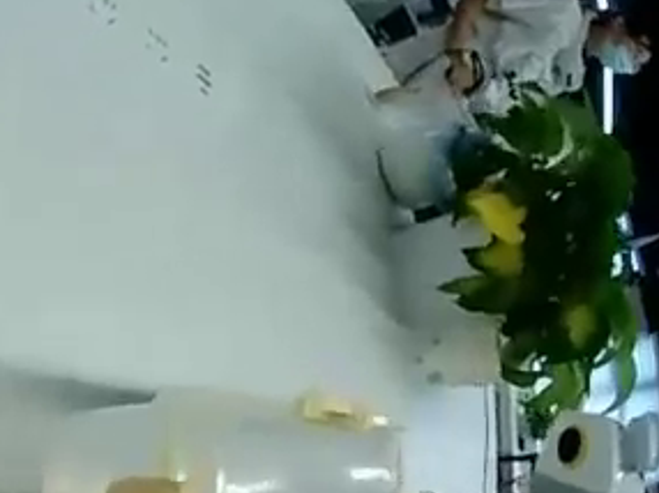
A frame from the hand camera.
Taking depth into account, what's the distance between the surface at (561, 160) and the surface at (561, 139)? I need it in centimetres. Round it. Just about 3 centimetres.
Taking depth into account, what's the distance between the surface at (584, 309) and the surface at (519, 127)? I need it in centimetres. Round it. Just about 20 centimetres.
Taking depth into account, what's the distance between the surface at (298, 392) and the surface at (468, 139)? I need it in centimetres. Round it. Just about 41 centimetres.
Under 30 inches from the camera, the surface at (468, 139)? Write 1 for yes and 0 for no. 1
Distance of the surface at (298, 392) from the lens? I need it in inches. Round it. It's about 12 inches away.
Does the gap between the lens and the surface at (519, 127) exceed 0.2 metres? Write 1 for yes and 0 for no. 1
